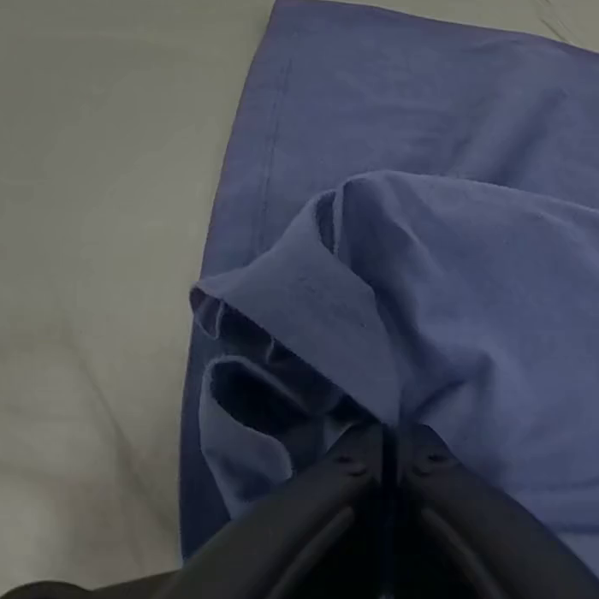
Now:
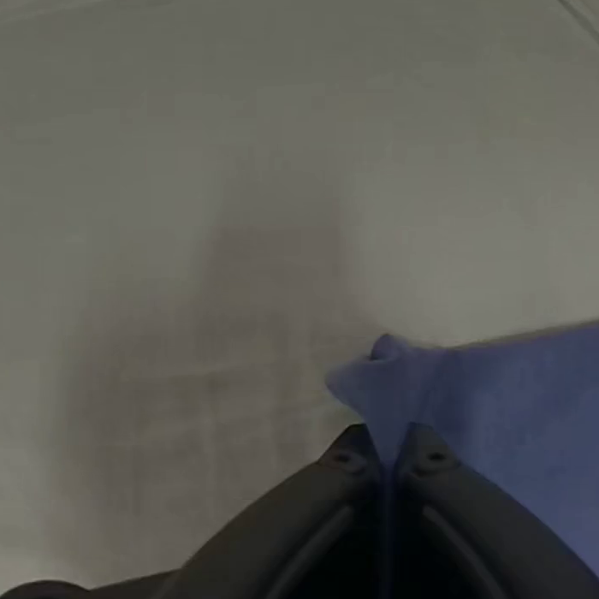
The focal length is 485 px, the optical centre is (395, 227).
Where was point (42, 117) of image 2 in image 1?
[134, 34]
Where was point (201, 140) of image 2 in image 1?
[262, 68]
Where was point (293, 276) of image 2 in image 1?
[314, 156]
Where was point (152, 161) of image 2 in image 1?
[220, 72]
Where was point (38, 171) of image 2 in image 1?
[122, 63]
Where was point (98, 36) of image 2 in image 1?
out of view
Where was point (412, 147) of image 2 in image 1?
[430, 103]
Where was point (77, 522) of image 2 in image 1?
[63, 287]
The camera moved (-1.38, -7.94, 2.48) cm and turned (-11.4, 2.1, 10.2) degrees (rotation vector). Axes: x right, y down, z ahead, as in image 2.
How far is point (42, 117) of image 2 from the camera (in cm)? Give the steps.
In image 1: (134, 34)
Lens distortion: too large to triangulate
Estimated depth ≈ 19.7 cm
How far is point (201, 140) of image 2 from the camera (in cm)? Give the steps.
In image 1: (262, 68)
Lens distortion: too large to triangulate
Estimated depth ≈ 19.6 cm
